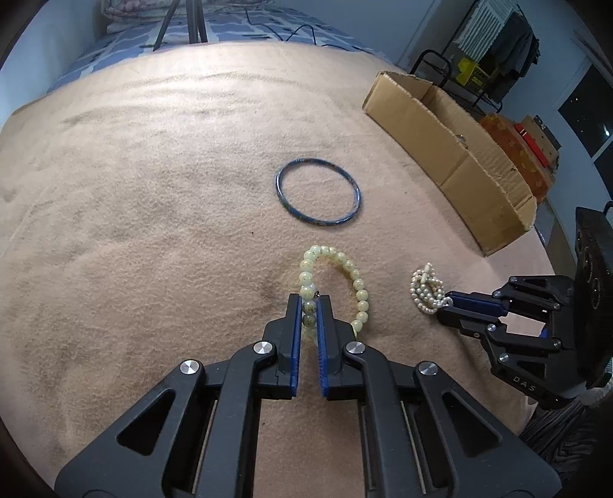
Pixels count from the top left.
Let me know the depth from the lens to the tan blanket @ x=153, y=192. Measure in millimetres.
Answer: 147 millimetres
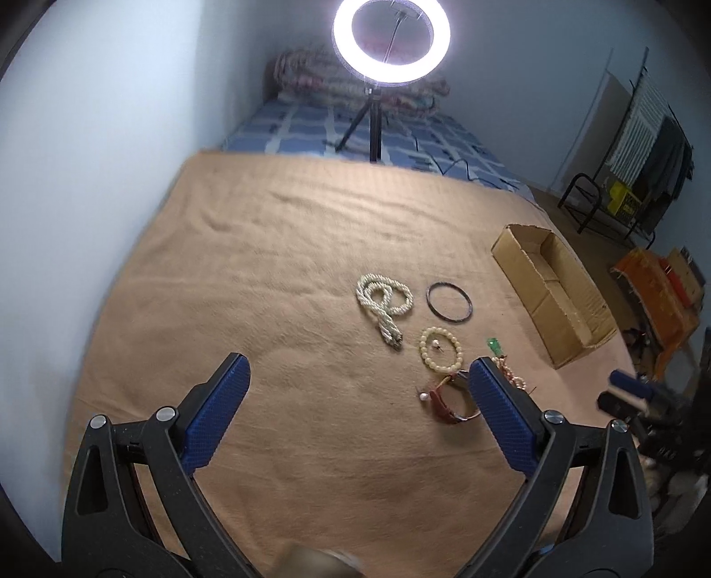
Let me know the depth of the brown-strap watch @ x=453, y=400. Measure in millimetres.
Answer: 272 millimetres
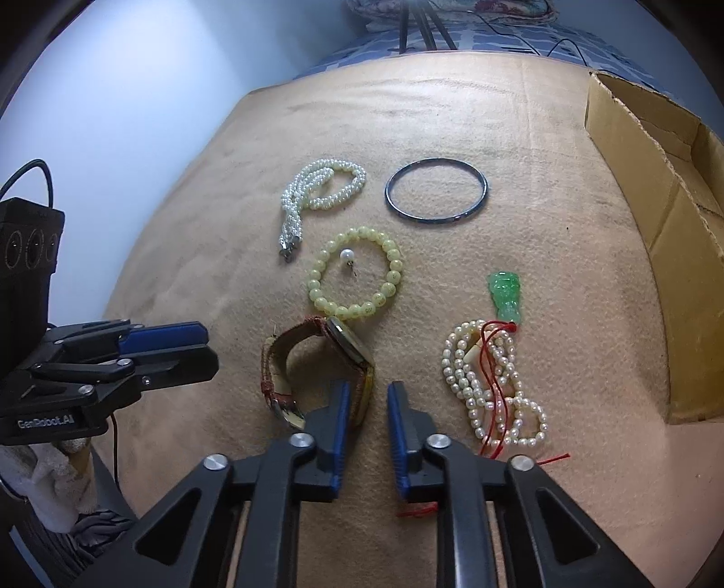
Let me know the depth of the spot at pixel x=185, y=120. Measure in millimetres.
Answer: 362 millimetres
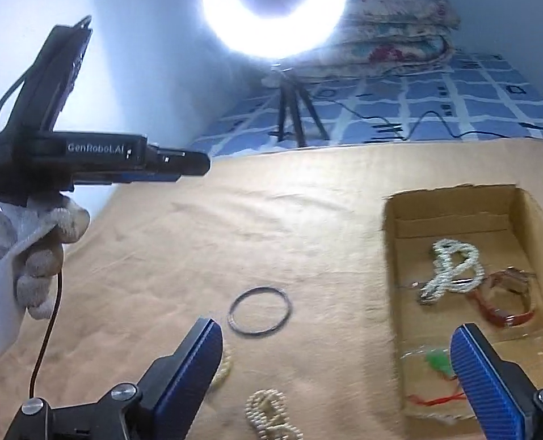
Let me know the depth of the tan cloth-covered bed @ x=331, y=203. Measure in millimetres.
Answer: 507 millimetres
